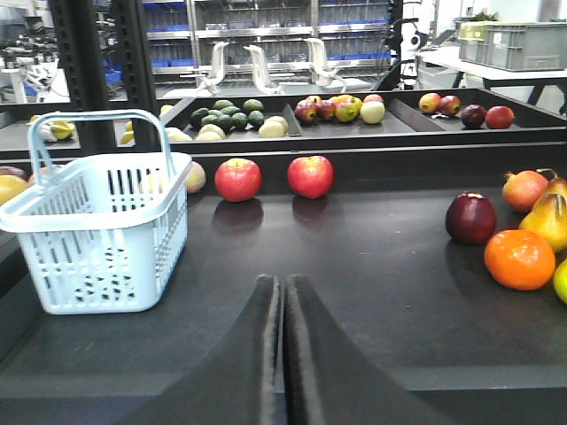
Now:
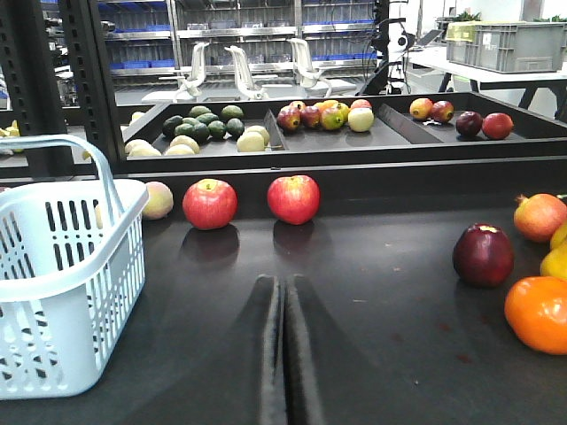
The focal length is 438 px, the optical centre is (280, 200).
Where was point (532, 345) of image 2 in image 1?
[504, 283]
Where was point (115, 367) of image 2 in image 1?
[169, 295]
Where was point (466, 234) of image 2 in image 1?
[456, 200]
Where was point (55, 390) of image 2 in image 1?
[127, 305]
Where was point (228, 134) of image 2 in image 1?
[249, 125]
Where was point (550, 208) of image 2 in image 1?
[533, 182]
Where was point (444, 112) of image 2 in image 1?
[451, 106]
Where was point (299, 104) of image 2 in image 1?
[315, 98]
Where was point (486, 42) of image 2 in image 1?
[497, 41]
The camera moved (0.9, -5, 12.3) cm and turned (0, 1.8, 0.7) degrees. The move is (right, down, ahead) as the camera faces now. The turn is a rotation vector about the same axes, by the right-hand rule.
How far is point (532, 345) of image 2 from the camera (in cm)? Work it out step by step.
Same point in image 1: (504, 283)
Lens distortion: small
Without the rotation = (504, 283) rotated by (0, -1.8, -0.7) degrees = (488, 279)
Parallax in y = 279 - 345 = -66 px
Pixels from centre = 279 - 200 = 79 px
Depth = (focal length * move down - pixels from centre * move ahead) / parallax = (438 * (-5) - 79 * 12.3) / (-66) = (-2190 - 971.7) / (-66) = -3161.7 / (-66) = 47.9 cm
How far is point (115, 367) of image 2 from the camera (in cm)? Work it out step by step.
Same point in image 1: (169, 295)
Lens distortion: small
Without the rotation = (169, 295) rotated by (0, -1.8, -0.7) degrees = (155, 297)
Parallax in y = 297 - 367 = -70 px
Pixels from centre = 297 - 200 = 97 px
Depth = (focal length * move down - pixels from centre * move ahead) / parallax = (438 * (-5) - 97 * 12.3) / (-70) = (-2190 - 1193.1) / (-70) = -3383.1 / (-70) = 48.3 cm
